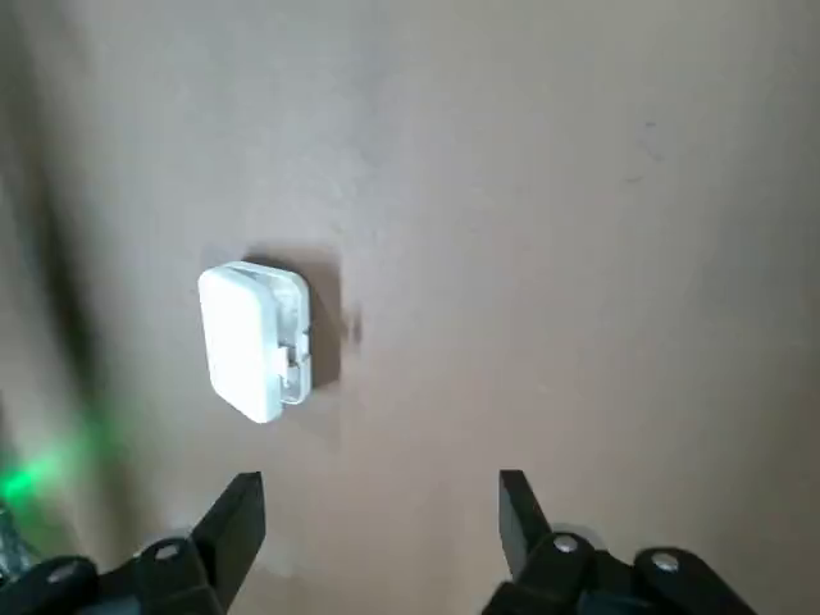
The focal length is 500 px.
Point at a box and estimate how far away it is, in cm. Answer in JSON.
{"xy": [254, 338], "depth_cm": 34.6}
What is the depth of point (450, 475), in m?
0.39
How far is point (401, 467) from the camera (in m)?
0.40
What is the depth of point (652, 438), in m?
0.31
